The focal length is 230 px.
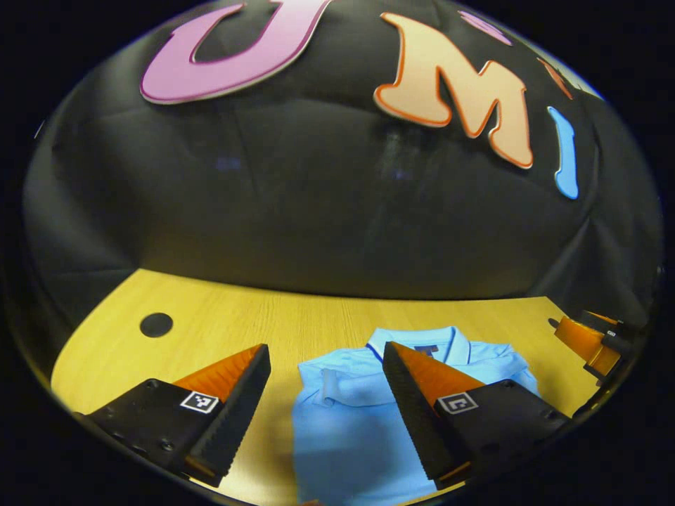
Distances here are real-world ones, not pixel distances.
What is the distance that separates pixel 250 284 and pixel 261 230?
0.110 m

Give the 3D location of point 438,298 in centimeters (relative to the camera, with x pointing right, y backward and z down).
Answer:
(19.4, -39.2, 9.7)

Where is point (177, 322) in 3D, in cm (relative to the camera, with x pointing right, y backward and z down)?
(-21.8, -23.7, 10.7)

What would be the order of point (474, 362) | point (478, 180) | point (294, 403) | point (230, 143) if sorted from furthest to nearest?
point (478, 180)
point (474, 362)
point (230, 143)
point (294, 403)

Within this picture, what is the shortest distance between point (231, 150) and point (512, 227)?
472mm

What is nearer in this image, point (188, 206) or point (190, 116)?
point (190, 116)

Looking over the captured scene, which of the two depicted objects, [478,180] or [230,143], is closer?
[230,143]

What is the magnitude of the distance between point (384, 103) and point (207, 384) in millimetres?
331

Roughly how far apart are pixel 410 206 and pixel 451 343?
0.764ft

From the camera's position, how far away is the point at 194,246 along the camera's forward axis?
0.929 ft

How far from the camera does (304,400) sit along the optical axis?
17.9 centimetres

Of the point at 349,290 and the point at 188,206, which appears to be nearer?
the point at 188,206

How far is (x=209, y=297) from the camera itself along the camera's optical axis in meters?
0.301

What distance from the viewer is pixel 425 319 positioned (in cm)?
34.0

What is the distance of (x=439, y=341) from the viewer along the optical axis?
0.922 feet

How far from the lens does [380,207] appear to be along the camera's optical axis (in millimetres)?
284

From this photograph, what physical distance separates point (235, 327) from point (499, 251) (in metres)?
0.470

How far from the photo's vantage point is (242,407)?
0.074 m

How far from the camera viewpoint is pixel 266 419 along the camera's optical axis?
151 millimetres

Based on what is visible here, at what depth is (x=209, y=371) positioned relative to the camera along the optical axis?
0.089m

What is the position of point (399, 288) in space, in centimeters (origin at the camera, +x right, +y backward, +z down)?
(10.4, -36.3, 6.7)

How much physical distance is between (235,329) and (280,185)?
21.7 cm

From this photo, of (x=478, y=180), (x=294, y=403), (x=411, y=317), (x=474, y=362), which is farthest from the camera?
(x=411, y=317)
